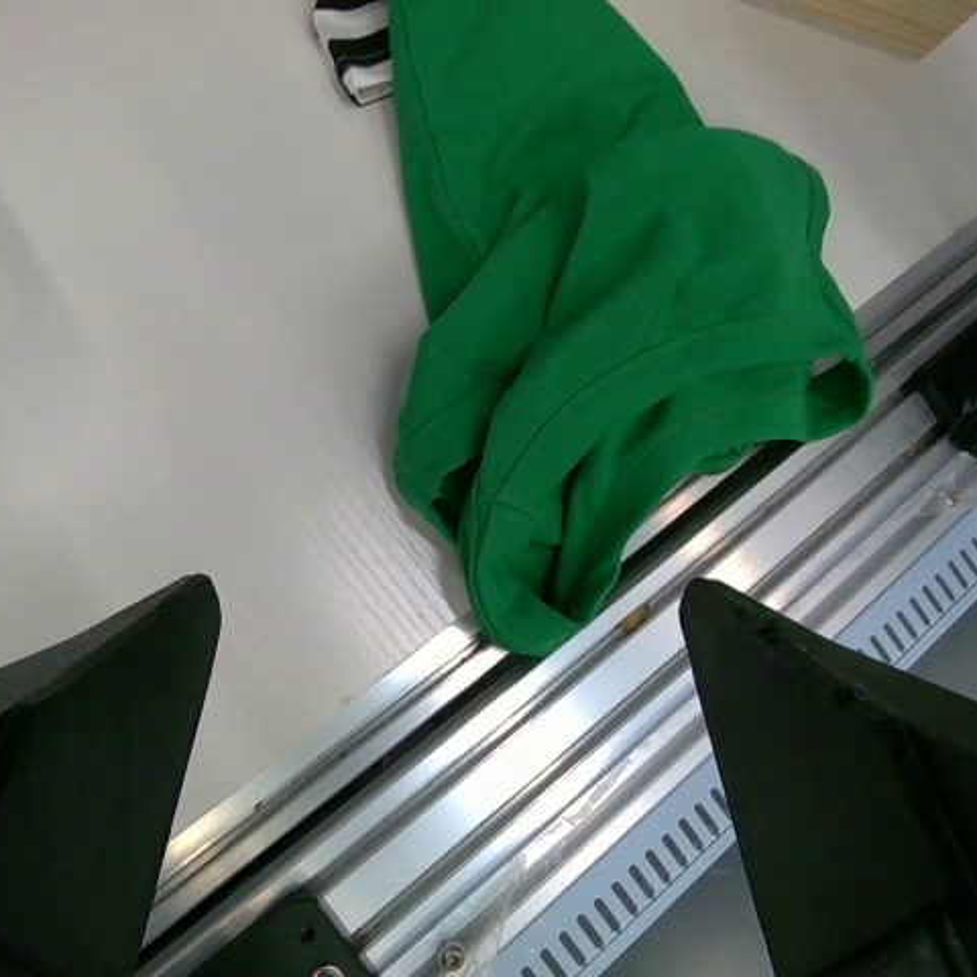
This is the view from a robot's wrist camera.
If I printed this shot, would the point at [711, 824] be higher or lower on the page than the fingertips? Lower
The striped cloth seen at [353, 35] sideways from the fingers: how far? 5.6 cm to the left
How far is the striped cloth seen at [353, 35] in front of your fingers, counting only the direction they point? Approximately 34.2 cm
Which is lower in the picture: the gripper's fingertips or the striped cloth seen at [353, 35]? The gripper's fingertips
